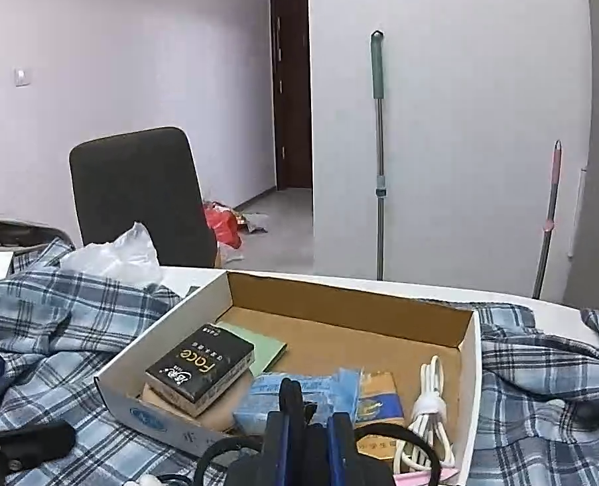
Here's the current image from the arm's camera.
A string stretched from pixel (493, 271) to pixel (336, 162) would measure 0.67 m.
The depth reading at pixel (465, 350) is 0.30 m.
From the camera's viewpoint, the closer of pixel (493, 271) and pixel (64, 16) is pixel (493, 271).
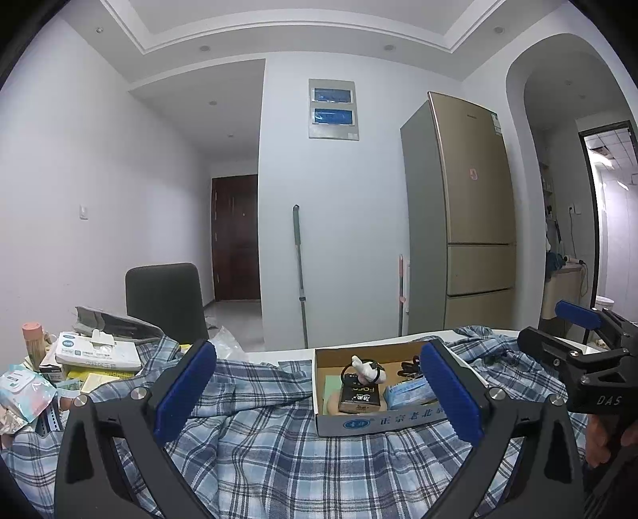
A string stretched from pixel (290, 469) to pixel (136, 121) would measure 2.60 m.
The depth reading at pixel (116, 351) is 0.31 m.
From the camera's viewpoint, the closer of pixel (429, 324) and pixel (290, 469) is pixel (290, 469).
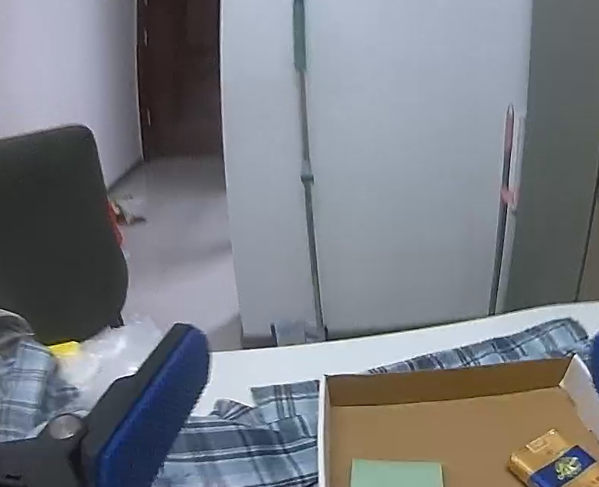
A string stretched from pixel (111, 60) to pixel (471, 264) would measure 3.04 m.
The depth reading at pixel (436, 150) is 1.37 m.
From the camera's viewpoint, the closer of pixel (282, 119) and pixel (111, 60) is pixel (282, 119).
